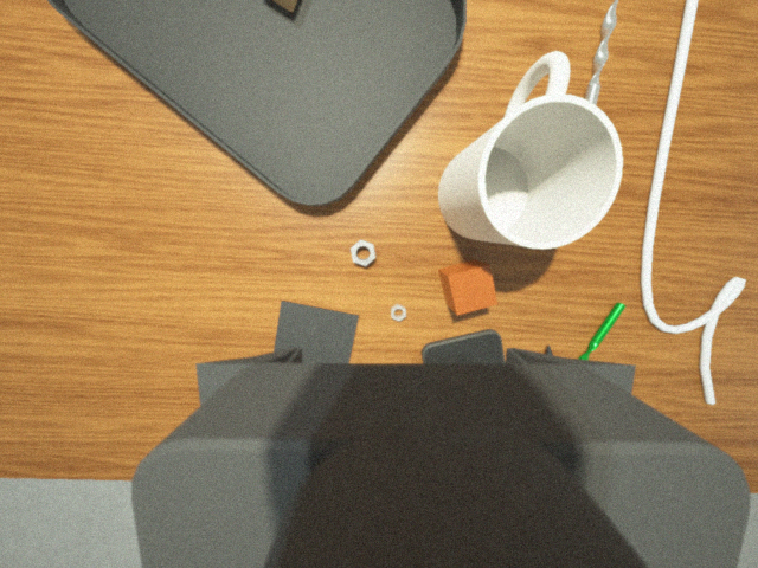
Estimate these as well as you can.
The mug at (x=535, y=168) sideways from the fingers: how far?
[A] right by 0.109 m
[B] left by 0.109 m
A

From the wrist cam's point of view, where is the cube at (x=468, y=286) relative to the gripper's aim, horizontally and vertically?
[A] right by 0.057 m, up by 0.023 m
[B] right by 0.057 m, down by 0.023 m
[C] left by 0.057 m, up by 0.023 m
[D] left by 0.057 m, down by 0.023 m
A

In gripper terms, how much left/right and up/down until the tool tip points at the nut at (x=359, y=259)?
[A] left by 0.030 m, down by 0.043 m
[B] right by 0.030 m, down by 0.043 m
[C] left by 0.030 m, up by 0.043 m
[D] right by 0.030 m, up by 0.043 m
C

